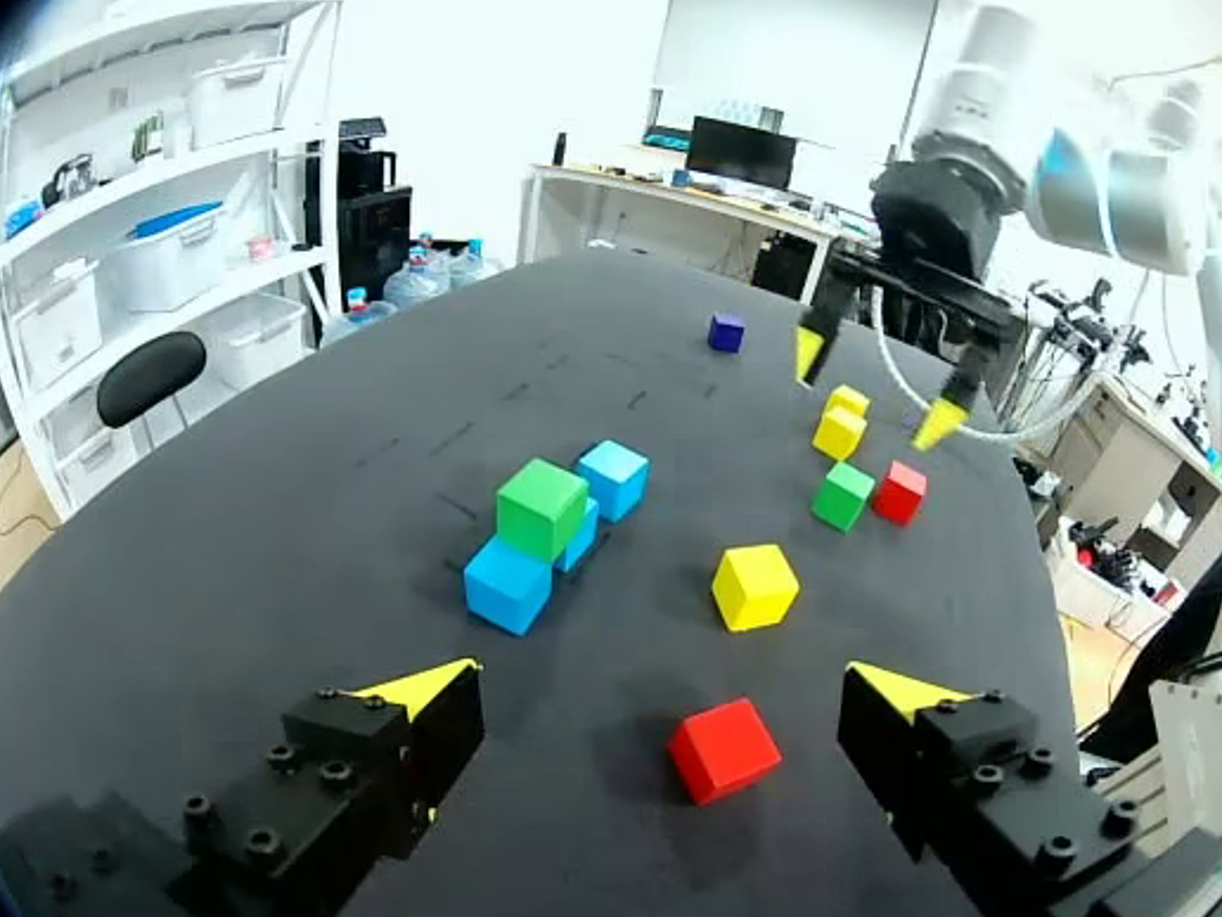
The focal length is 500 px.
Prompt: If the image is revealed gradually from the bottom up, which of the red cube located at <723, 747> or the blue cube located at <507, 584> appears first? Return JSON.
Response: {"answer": "the red cube"}

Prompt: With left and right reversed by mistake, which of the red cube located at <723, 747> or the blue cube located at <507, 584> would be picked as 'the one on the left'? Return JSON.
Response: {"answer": "the red cube"}

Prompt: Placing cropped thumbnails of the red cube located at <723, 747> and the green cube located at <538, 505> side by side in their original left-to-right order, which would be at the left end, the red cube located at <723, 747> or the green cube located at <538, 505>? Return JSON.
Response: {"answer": "the green cube"}

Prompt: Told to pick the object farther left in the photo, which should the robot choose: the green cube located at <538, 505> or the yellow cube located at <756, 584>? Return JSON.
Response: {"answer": "the green cube"}

